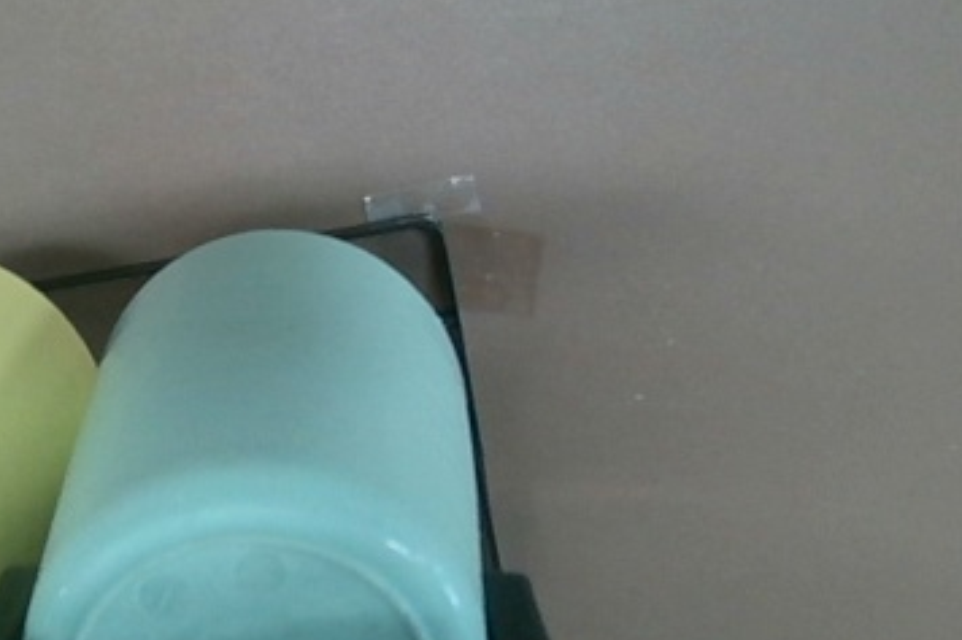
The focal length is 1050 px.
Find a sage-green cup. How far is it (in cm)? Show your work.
Position in the image: (258, 563)
Edge pixels: (55, 517), (484, 594)
Size in pixels = sqrt((484 - 55)^2 + (594 - 517)^2) = 436 px
Real size: about 5.3 cm
Depth = focal length * real size / size in pixels = 1050 * 5.3 / 436 = 12.8 cm
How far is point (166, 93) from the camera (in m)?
0.280
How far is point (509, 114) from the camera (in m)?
0.278
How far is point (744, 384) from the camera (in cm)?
28.8
